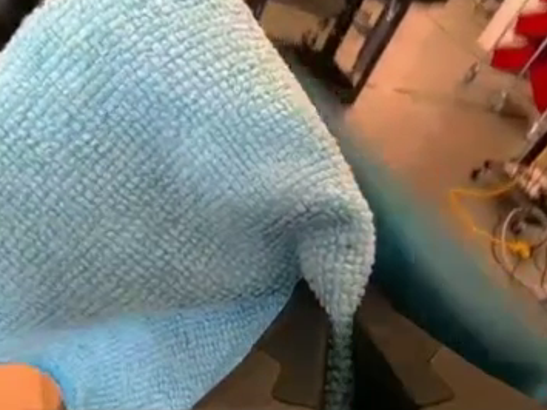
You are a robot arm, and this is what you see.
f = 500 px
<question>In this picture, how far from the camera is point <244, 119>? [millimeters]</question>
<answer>100 millimeters</answer>
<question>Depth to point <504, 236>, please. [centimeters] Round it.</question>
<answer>257 centimeters</answer>
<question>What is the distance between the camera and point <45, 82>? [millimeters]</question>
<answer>95 millimeters</answer>
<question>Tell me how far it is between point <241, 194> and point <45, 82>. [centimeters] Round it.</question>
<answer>4 centimeters</answer>
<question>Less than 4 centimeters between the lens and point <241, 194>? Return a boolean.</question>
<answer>false</answer>
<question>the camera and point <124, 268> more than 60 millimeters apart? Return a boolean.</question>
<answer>true</answer>
